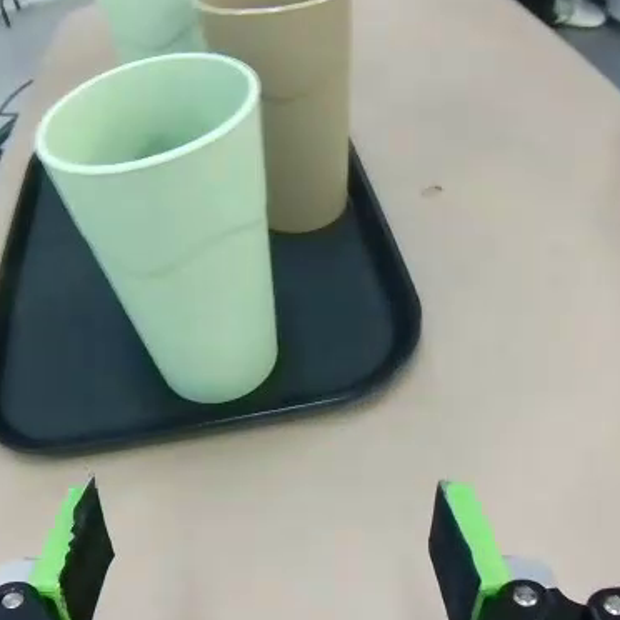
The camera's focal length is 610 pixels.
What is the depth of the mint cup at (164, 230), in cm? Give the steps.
Actual size ≈ 7.4 cm
Opposite edges: (84, 236), (266, 223)
Size in pixels = √((266 − 84)² + (236 − 223)²) = 182 px
Distance from the camera = focal length × actual size ÷ size in pixels = 610 × 7.4 ÷ 182 = 24.8 cm
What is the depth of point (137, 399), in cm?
32.2
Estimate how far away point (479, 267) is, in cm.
35.6
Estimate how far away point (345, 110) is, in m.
0.336
